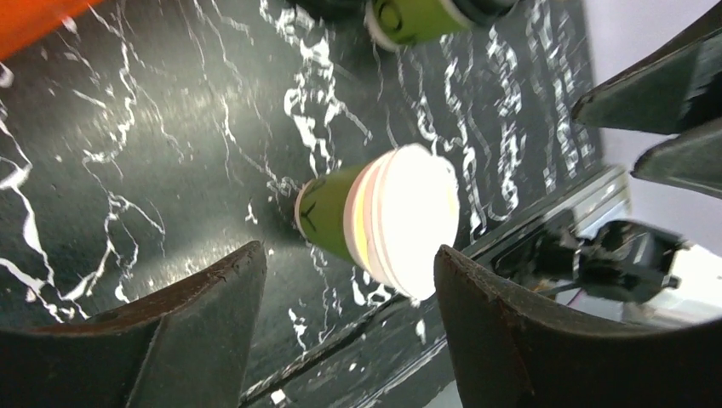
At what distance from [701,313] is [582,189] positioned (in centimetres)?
25.5

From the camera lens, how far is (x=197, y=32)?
0.261 meters

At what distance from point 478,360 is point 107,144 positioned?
25.0 cm

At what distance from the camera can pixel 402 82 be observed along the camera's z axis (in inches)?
14.47

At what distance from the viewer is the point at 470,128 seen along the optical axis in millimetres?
427

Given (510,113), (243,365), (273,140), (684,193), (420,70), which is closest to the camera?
(243,365)

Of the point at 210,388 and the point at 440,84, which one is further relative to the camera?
the point at 440,84

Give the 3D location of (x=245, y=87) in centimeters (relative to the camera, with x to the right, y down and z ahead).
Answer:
(-8.3, -9.2, 28.1)

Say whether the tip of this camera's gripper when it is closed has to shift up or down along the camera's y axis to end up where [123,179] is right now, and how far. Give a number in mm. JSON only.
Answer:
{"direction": "up", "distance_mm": 36}

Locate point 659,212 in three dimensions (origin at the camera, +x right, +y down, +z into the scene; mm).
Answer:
(534, 9, 636)

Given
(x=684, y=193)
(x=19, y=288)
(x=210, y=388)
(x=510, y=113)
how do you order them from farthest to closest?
(x=684, y=193) > (x=510, y=113) > (x=19, y=288) > (x=210, y=388)

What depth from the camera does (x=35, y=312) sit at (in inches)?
8.57

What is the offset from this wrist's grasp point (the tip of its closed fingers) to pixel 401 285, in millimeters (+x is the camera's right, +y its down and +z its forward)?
(27, 24, 46)

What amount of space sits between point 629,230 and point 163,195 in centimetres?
46.6

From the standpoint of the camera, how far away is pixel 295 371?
31.7 centimetres

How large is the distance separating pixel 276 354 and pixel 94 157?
0.198 m

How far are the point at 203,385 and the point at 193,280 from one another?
2.9 centimetres

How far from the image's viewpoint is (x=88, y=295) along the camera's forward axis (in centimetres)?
23.2

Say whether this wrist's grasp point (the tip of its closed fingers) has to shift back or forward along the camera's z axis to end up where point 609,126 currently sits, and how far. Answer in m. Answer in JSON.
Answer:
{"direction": "forward", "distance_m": 0.031}

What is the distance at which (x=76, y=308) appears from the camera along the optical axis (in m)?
0.229

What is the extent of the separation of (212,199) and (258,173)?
0.040 metres

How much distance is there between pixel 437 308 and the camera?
0.413m

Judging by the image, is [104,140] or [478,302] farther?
[104,140]

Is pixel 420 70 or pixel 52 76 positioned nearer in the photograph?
pixel 52 76

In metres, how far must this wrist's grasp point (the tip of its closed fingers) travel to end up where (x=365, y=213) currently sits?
0.047

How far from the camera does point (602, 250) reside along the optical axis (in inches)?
16.18

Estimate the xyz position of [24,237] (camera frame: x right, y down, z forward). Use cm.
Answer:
(-19.4, 1.8, 21.4)
